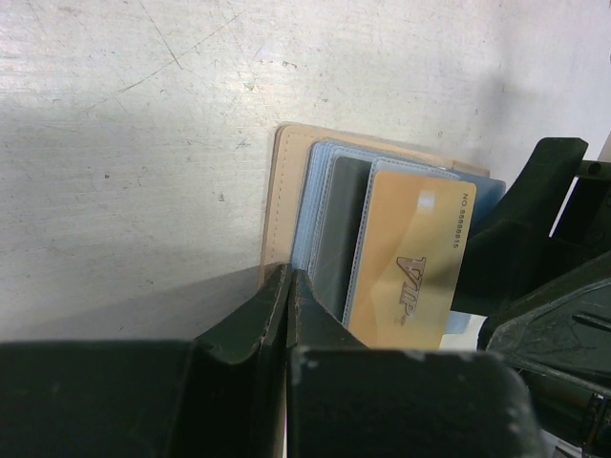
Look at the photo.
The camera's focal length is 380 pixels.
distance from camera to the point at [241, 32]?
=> 12.2 cm
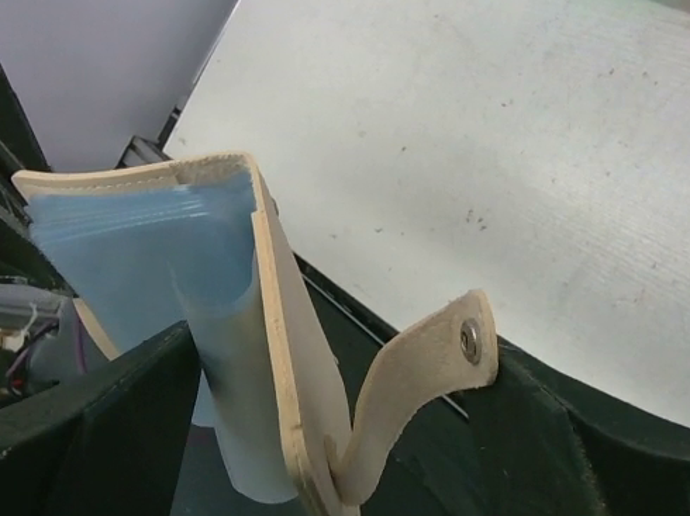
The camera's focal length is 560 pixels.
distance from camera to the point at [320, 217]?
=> 56.2 cm
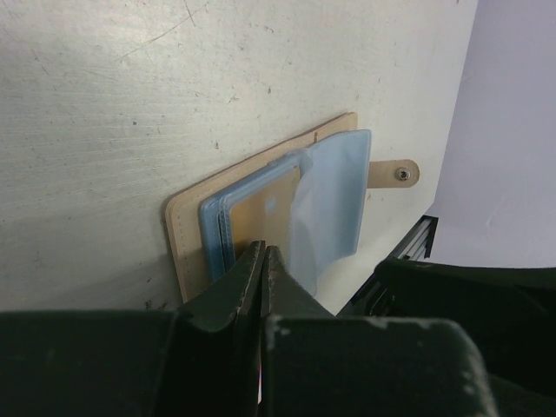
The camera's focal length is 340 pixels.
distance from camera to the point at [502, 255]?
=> 66.3 cm
